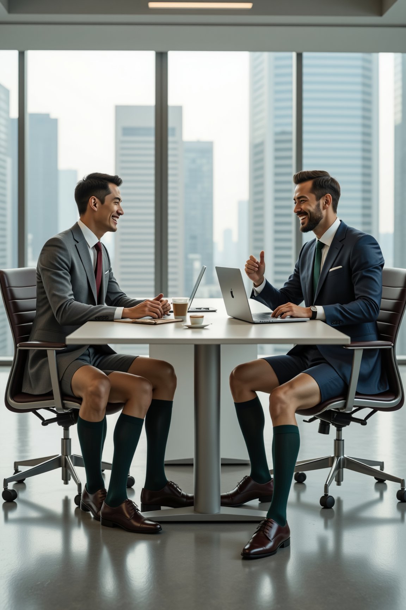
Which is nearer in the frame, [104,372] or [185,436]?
[104,372]

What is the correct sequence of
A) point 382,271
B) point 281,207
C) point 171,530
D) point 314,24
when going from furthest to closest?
1. point 281,207
2. point 314,24
3. point 382,271
4. point 171,530

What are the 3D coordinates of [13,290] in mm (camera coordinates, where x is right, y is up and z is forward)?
(-846, 64, 2664)

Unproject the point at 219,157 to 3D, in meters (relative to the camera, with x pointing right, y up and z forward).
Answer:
(0.16, 1.44, 5.85)

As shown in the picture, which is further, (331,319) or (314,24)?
(314,24)

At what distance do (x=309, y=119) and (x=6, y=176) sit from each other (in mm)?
2979

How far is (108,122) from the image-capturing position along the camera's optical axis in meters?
5.78

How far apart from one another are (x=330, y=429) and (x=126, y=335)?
2.37 meters

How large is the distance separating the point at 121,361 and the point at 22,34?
12.4 feet

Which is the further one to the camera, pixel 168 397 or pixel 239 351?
pixel 239 351

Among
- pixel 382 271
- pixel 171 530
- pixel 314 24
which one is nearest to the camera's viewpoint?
pixel 171 530

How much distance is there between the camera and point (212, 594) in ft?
6.12

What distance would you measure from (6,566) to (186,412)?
127cm

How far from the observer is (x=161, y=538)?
2.25 m

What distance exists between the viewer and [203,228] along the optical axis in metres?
5.87

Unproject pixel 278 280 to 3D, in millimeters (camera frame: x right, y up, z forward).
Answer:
(753, 242, 5984)

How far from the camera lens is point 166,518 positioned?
93.9 inches

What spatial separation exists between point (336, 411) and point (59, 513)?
1.24 meters

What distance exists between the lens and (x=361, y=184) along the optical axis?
19.4 feet

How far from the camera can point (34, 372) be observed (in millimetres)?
2549

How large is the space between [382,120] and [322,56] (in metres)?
0.85

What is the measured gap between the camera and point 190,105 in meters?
5.78

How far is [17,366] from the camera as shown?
8.44 ft
